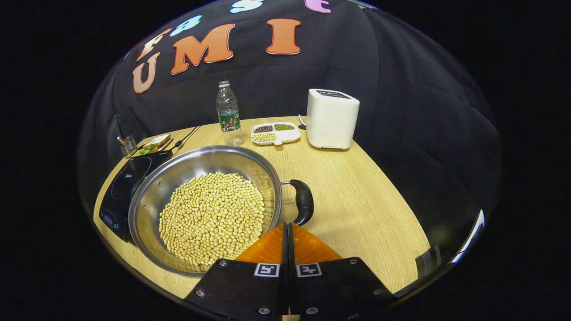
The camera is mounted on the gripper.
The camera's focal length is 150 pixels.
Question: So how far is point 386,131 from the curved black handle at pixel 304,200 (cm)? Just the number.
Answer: 75.4

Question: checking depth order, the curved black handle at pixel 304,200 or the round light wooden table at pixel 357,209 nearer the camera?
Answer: curved black handle

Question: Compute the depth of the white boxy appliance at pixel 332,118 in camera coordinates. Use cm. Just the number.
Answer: 31.9

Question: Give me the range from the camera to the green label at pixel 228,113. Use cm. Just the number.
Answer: 33.7

